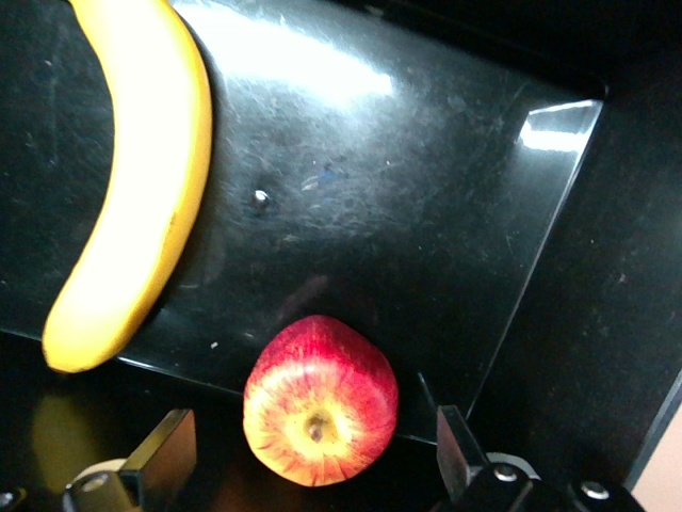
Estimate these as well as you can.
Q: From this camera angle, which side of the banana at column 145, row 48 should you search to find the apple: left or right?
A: right
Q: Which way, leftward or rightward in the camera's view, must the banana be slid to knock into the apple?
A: rightward
